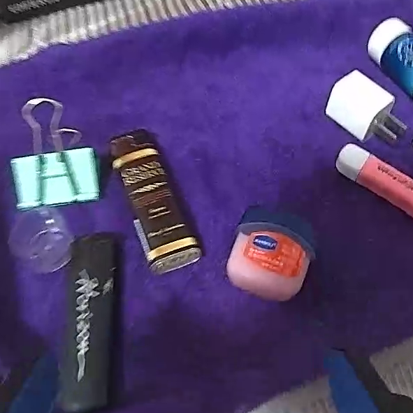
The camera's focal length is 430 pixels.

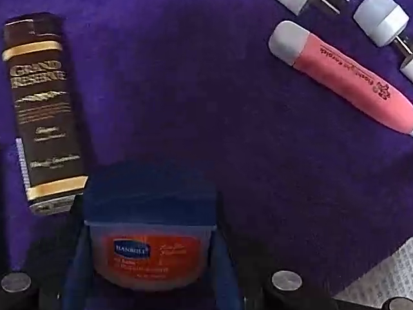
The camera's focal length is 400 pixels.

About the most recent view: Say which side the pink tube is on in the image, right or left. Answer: right
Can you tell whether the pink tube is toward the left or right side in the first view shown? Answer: right
